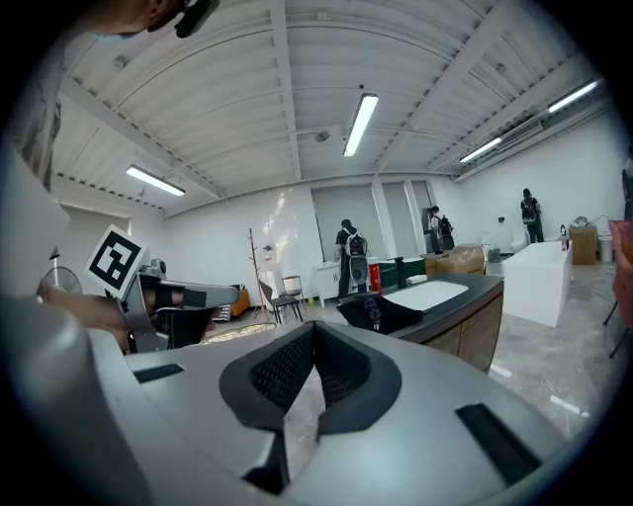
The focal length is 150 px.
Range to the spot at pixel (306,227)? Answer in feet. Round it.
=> 11 feet
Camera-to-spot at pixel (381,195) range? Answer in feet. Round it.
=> 12 feet
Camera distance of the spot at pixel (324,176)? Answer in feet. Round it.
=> 11 feet
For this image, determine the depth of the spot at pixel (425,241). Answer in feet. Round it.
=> 11 feet
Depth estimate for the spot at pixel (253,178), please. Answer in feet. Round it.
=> 10 feet
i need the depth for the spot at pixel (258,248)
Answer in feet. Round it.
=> 11 feet
